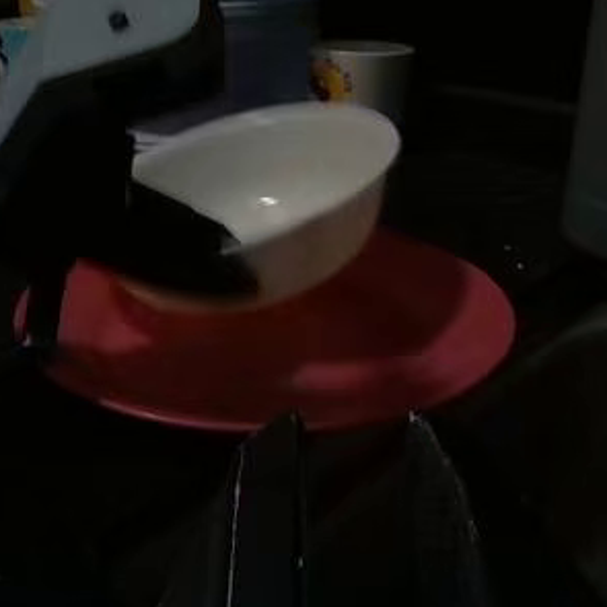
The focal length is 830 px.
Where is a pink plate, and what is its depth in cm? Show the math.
Pixel: (398, 334)
Endpoints: (55, 361), (513, 313)
Size in the image = √((513 - 55)² + (361 - 313)²) = 461 px
Physical size ≈ 18.9 cm
Depth = focal length · physical size / size in the image = 830 · 18.9 / 461 = 34.0 cm
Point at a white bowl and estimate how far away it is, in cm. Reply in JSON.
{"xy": [287, 177], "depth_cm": 38.1}
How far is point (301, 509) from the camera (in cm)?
8.7
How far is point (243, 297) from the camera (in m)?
0.304
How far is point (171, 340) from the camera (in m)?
0.351
